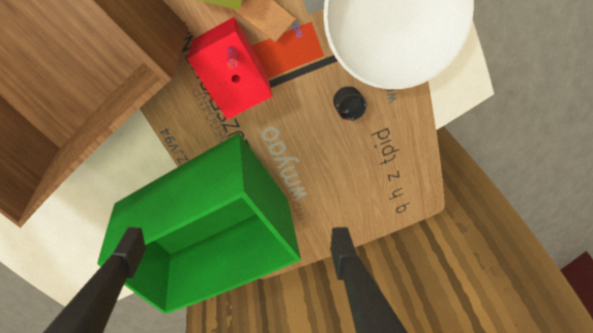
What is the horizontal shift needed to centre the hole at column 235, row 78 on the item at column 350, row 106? 12.9 centimetres
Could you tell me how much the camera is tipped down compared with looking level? 53°
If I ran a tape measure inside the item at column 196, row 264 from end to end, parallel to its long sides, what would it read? 17.6 centimetres
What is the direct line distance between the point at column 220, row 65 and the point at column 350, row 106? 15.9 centimetres
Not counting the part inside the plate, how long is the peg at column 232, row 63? 3.3 centimetres
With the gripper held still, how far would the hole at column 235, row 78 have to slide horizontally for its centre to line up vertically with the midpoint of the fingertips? 1.0 centimetres
